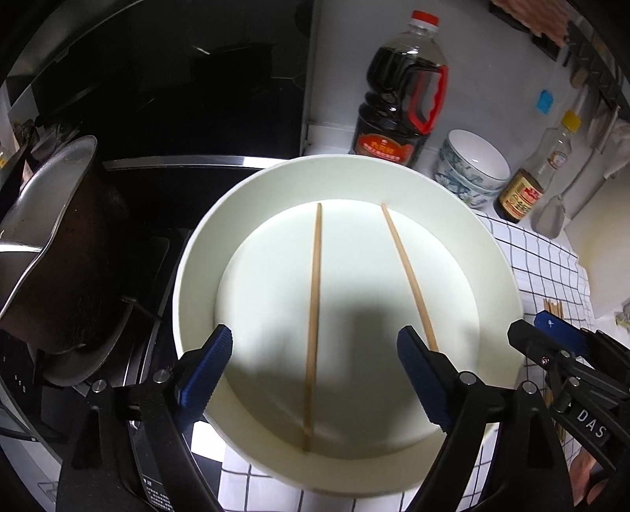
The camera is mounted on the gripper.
> Do you think the surface at x=342, y=194 or the surface at x=234, y=349 is closer to the camera?
The surface at x=234, y=349
> Between the surface at x=411, y=206 and the surface at x=434, y=448, what's closest to the camera?
The surface at x=434, y=448
> camera to the surface at x=216, y=373 distance pls
3 in
> distance camera the surface at x=399, y=104
9 in
> How far is the surface at x=456, y=267 from where the picture was taken?
10 in
> Say how far the surface at x=234, y=349 is from the surface at x=411, y=206.
9 in
